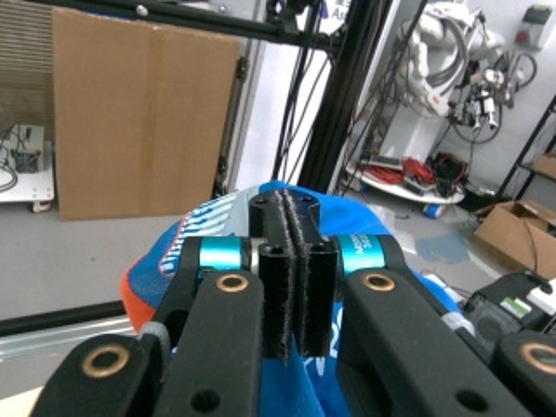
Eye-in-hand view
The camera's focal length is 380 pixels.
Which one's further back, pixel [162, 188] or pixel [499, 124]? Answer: pixel [499, 124]
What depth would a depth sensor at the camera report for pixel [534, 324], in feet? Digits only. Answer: 4.3
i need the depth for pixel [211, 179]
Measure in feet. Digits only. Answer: 6.3
